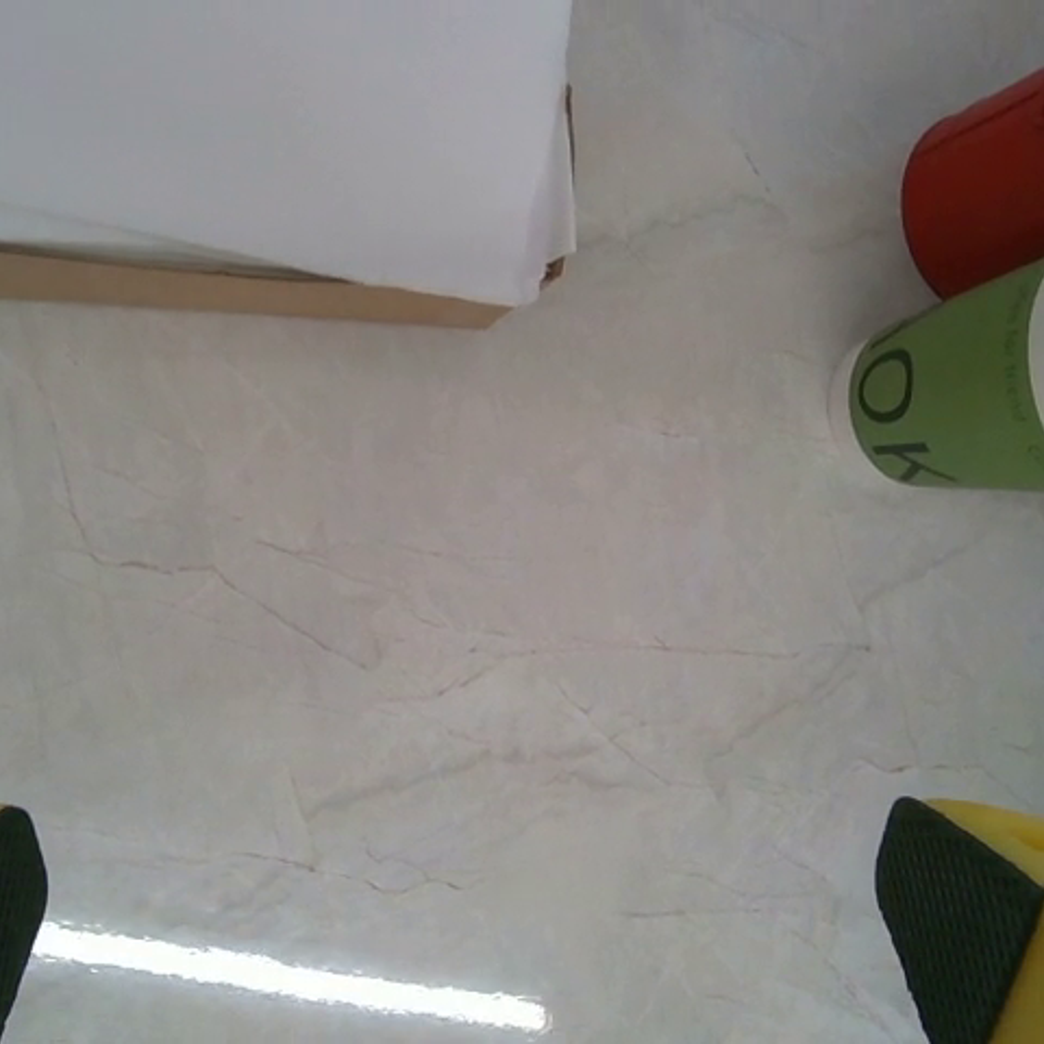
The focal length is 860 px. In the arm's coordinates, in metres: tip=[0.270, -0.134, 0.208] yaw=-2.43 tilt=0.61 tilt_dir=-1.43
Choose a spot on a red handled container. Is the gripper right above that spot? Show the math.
Red handled container: pixel (1034, 168)
Where the gripper would land: (244, 666)
Offset right in the picture ≈ 0.267 m
Offset up in the picture ≈ 0.172 m
Picture right, in the arm's axes = (cos(yaw), sin(yaw)) = (cos(-2.43), sin(-2.43)) = (-0.757, -0.653)
Picture up, in the arm's axes = (-sin(yaw), cos(yaw)) = (0.653, -0.757)
Move = offset right × picture right + offset up × picture up = 0.267 × (-0.757, -0.653) + 0.172 × (0.653, -0.757) = (-0.090, -0.305) m
Target = tip + move = (0.270, -0.134) + (-0.090, -0.305) = (0.180, -0.439) m
Length of the move = √((-0.090)² + (-0.305)²) = 0.318 m
Lined up (within 0.02 m)? 0.318 ≥ 0.02, so no
